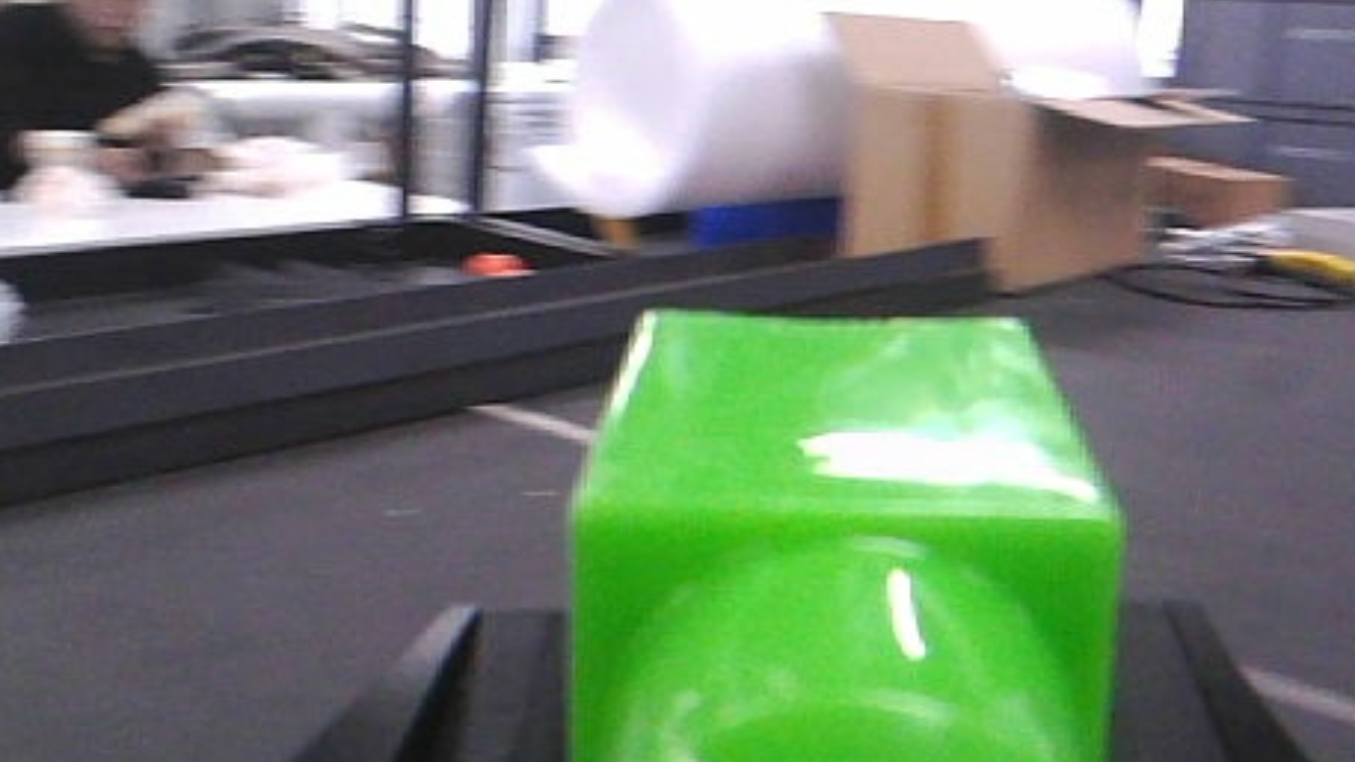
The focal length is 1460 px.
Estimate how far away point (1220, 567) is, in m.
0.998
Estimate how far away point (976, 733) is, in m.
0.082
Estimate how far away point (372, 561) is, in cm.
93.5
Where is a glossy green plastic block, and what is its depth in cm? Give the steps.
Pixel: (843, 496)
Edge pixels: (570, 684), (1113, 684)
Size in the image = 1113 - 570 = 543 px
Physical size ≈ 3.6 cm
Depth = focal length * physical size / size in the image = 1460 * 3.6 / 543 = 9.7 cm
